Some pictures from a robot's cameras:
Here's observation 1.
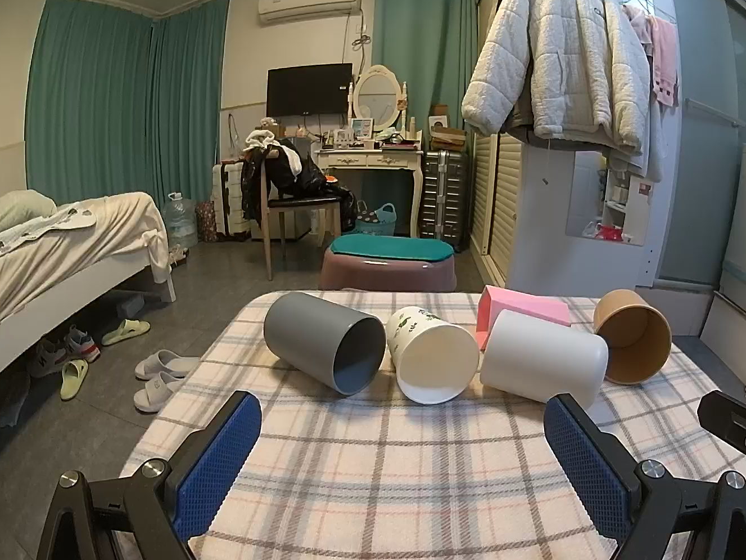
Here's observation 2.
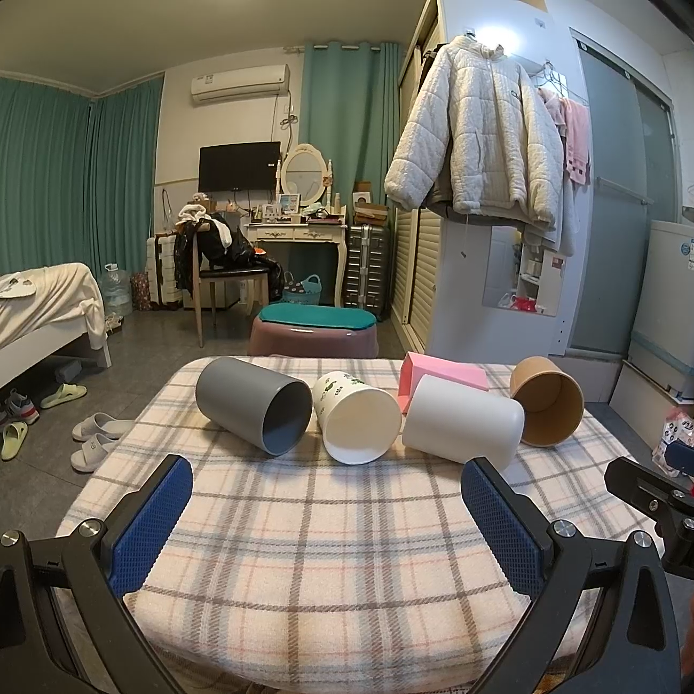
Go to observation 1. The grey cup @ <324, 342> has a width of 6.7 cm.
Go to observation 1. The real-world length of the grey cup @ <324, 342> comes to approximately 11.6 cm.
